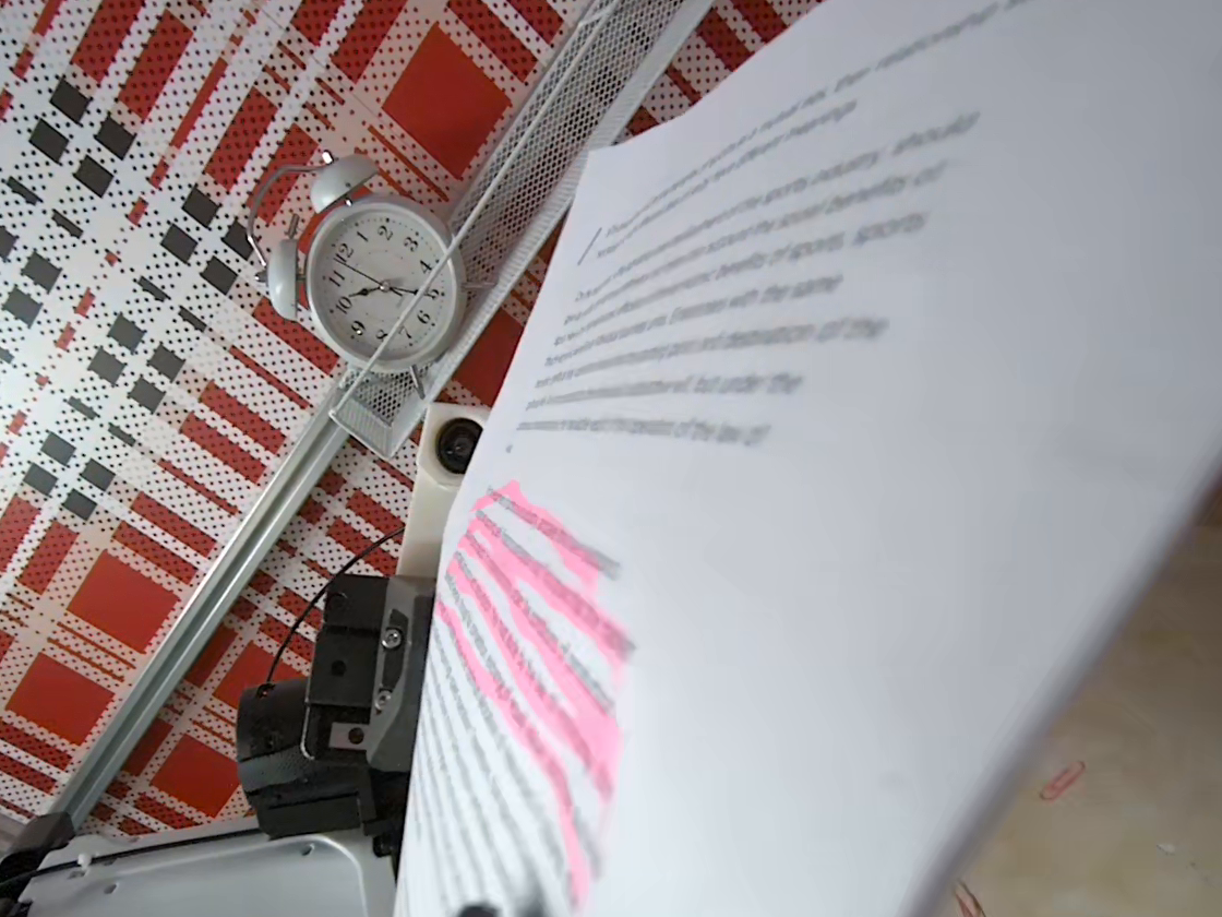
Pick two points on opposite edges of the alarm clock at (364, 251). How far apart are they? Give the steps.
Real size ≈ 9.8 cm
Endpoints: (312, 318), (406, 199)
Size in the image = √((406 - 312)² + (318 - 199)²) = 152 px
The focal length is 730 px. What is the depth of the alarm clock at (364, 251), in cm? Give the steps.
Depth = focal length × real size / size in the image = 730 × 9.8 / 152 = 47.1 cm
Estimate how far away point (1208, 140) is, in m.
0.049
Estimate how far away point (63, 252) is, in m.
0.552
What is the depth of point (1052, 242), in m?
0.055
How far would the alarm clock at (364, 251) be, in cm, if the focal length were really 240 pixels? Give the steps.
Depth = focal length × real size / size in the image = 240 × 9.8 / 152 = 15.5 cm
